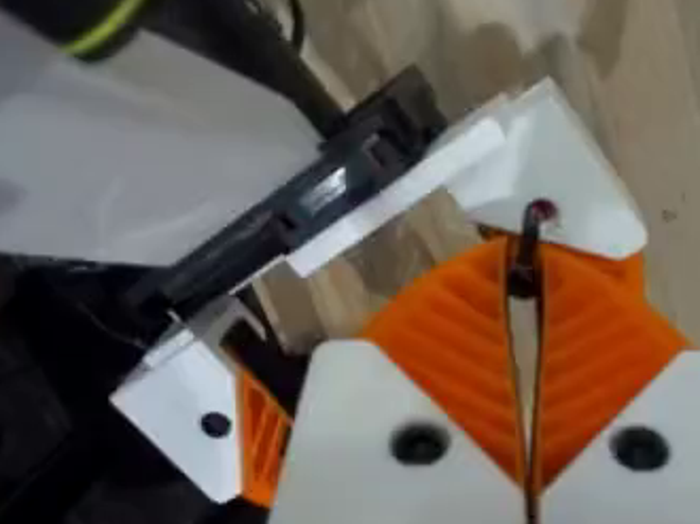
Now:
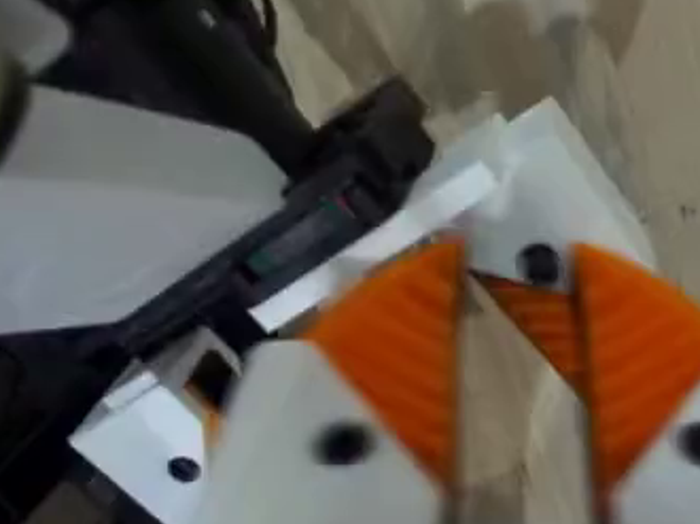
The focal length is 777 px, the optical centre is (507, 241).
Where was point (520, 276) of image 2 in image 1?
[527, 227]
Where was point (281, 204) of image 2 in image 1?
[317, 156]
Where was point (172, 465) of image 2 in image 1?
[205, 422]
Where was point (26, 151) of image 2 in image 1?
[136, 66]
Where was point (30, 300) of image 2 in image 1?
[111, 222]
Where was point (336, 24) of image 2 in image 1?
[344, 47]
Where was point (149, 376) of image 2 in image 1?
[187, 333]
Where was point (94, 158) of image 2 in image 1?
[182, 84]
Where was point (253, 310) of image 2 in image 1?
[291, 256]
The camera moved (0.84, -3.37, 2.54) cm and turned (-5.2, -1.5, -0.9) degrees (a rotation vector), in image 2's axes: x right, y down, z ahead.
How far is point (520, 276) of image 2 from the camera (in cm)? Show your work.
Same point in image 1: (527, 227)
Lens distortion: small
Corrected for the turn = (527, 227) rotated by (5.2, 1.5, 0.9) degrees = (548, 157)
Parallax in y = 157 - 276 = -119 px
Pixels from centre = 157 - 241 = -84 px
Depth = (focal length * move down - pixels from centre * move ahead) / parallax = (777 * (-3.37) - (-84) * 2.54) / (-119) = (-2618.49 - (-213.36)) / (-119) = -2405.13 / (-119) = 20.2 cm
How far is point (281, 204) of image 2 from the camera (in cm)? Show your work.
Same point in image 1: (317, 156)
Lens distortion: small
Corrected for the turn = (317, 156) rotated by (5.2, 1.5, 0.9) degrees = (338, 82)
Parallax in y = 82 - 204 = -122 px
Pixels from centre = 82 - 241 = -159 px
Depth = (focal length * move down - pixels from centre * move ahead) / parallax = (777 * (-3.37) - (-159) * 2.54) / (-122) = (-2618.49 - (-403.86)) / (-122) = -2214.63 / (-122) = 18.2 cm
